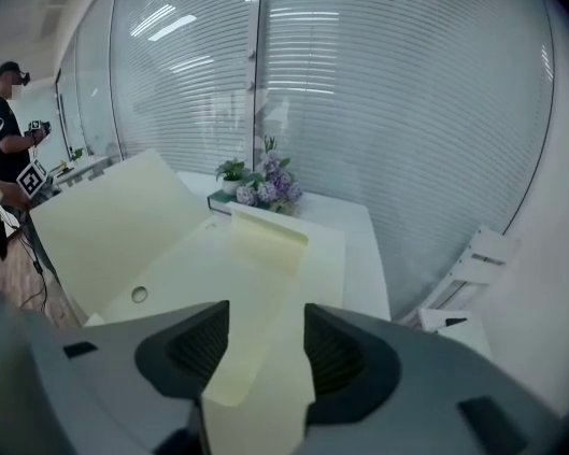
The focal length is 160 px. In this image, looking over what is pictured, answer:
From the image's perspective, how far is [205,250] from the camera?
28.5 cm

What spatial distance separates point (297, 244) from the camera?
0.949 ft

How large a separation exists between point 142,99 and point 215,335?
3.599ft

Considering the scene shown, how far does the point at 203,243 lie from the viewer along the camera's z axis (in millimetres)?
297

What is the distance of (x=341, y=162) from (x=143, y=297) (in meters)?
0.601

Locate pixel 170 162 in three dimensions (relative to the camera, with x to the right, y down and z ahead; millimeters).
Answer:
(-590, -338, 692)

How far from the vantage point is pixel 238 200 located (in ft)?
1.138

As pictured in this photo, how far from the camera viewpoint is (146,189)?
25.1 centimetres

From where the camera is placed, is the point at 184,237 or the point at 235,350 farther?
the point at 184,237

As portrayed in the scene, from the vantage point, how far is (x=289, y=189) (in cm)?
38.4

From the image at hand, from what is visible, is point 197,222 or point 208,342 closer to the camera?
point 208,342

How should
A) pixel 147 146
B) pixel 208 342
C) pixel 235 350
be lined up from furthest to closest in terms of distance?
pixel 147 146
pixel 235 350
pixel 208 342

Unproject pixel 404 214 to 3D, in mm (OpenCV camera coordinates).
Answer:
(431, -43, 519)

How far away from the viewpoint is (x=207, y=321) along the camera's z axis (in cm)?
6.9

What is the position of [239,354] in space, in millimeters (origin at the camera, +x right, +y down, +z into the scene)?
(-50, 151, 160)

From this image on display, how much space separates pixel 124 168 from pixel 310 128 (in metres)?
0.511

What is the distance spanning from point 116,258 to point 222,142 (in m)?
0.550

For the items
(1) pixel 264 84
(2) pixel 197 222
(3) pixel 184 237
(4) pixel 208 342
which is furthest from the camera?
(1) pixel 264 84

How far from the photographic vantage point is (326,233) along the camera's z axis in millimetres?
281

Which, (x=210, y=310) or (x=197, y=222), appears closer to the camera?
(x=210, y=310)

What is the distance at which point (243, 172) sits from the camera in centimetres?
37.3

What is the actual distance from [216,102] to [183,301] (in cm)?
65.2

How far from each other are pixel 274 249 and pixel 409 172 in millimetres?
497
